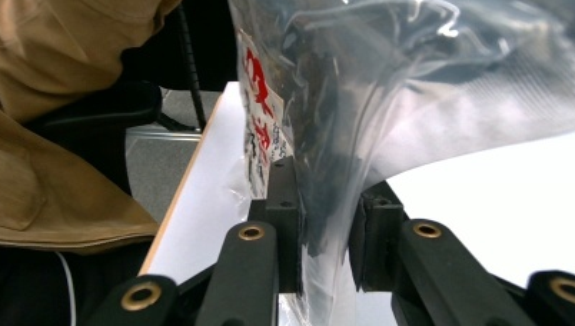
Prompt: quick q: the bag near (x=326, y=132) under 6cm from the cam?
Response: no

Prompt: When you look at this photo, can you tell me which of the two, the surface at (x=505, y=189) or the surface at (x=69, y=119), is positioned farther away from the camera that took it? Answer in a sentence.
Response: Seen from the camera, of the surface at (x=505, y=189) and the surface at (x=69, y=119) the further one is the surface at (x=69, y=119).

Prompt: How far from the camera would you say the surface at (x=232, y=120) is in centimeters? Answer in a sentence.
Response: The surface at (x=232, y=120) has a depth from the camera of 38.3cm.

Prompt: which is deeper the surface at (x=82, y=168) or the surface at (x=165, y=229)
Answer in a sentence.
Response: Looking at the surface at (x=82, y=168) and the surface at (x=165, y=229), the one further back is the surface at (x=82, y=168).

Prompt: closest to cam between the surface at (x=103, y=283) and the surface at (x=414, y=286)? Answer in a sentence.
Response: Comparing the surface at (x=103, y=283) with the surface at (x=414, y=286), the nearer to the camera is the surface at (x=414, y=286).

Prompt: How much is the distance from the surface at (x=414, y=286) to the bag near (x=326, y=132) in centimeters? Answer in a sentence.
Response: Between the surface at (x=414, y=286) and the bag near (x=326, y=132), the distance is 4.2cm.

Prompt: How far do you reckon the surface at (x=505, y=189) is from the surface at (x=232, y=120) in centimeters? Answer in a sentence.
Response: The distance separating the surface at (x=505, y=189) and the surface at (x=232, y=120) is roughly 29.8cm.

